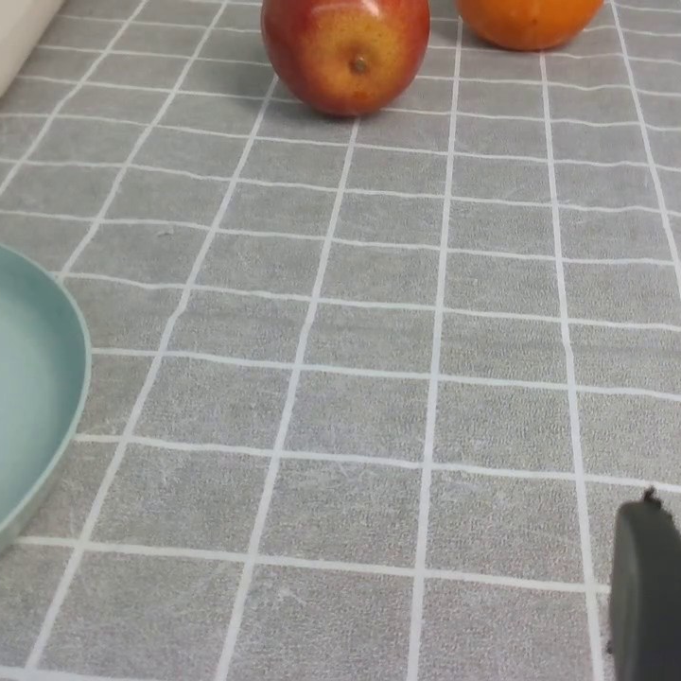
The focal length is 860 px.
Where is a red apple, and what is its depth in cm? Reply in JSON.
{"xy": [346, 45], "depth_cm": 39.1}
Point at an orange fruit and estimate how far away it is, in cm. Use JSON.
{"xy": [515, 31], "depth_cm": 48.2}
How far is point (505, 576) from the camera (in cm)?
24.5
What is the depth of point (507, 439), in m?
0.283
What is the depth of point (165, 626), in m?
0.230
